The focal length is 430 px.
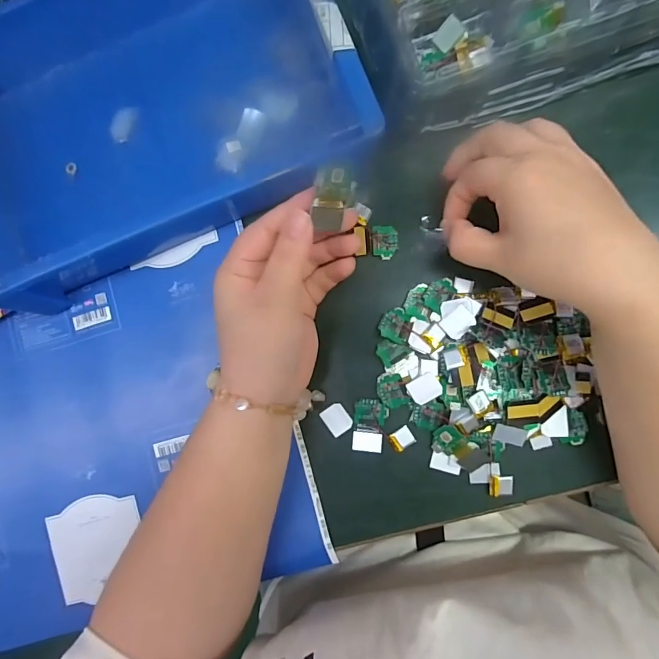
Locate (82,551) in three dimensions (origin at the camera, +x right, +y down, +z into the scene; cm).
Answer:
(-19.3, 17.4, 33.7)

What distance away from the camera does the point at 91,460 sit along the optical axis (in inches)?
13.35

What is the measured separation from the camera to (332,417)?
12.73 inches

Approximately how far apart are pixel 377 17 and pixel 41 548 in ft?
1.524

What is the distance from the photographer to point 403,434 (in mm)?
317

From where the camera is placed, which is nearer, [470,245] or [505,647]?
[505,647]

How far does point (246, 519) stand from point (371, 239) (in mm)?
212

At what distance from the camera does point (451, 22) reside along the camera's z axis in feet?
0.933

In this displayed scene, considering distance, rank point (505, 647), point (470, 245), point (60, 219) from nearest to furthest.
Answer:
1. point (505, 647)
2. point (470, 245)
3. point (60, 219)

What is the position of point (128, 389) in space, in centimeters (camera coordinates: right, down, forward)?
(-16.0, 4.7, 34.2)

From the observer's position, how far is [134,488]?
33.5 centimetres

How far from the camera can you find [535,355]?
29.7 centimetres

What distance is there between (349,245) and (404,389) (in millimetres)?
112

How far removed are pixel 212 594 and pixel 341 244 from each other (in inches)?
8.94

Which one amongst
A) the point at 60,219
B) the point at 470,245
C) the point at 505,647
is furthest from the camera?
the point at 60,219

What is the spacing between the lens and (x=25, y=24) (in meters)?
0.330

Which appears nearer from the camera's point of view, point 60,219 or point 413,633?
point 413,633

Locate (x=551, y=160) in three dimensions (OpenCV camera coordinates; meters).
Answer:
(0.121, -0.092, 0.234)

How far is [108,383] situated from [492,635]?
0.309 meters

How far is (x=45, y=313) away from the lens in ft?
1.133

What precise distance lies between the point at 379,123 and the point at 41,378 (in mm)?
325

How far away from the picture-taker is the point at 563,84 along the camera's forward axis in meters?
0.291

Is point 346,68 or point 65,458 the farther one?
point 65,458
